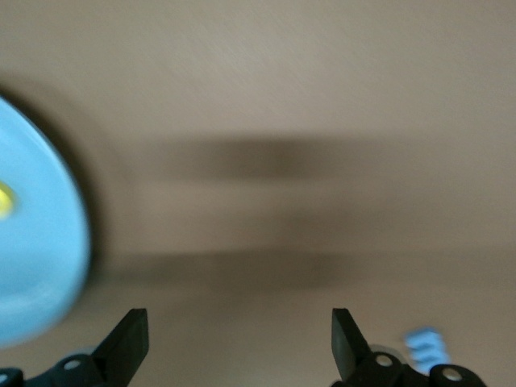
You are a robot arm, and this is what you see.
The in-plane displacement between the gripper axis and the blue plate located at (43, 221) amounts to 14 cm left and 4 cm up.
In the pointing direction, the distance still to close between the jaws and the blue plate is 6 cm.
